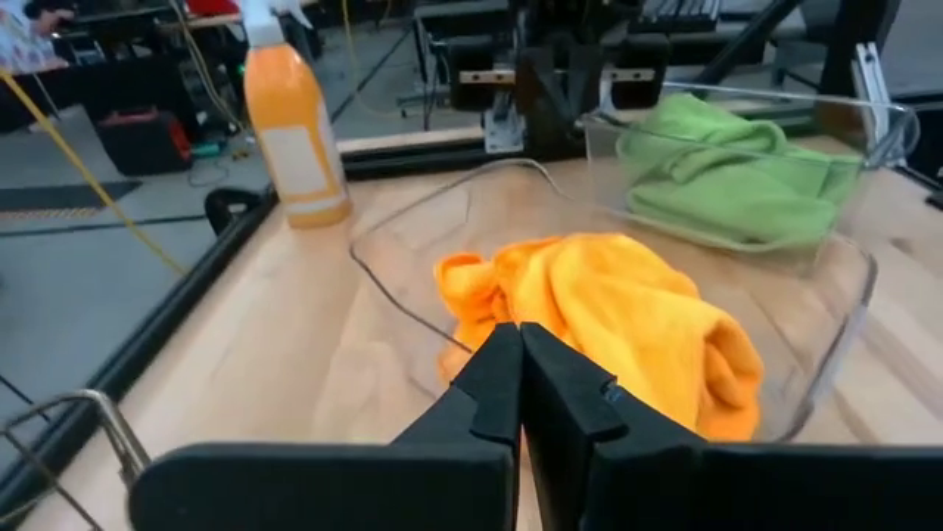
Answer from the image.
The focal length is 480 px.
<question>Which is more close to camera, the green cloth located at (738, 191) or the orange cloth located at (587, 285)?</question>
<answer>orange cloth</answer>
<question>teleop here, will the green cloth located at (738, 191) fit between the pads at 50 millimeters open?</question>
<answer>Nope</answer>
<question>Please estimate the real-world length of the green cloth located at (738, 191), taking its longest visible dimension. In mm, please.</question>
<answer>195</answer>
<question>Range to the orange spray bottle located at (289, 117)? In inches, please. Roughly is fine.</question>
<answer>20</answer>
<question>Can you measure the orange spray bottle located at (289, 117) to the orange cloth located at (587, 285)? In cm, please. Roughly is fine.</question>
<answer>38</answer>
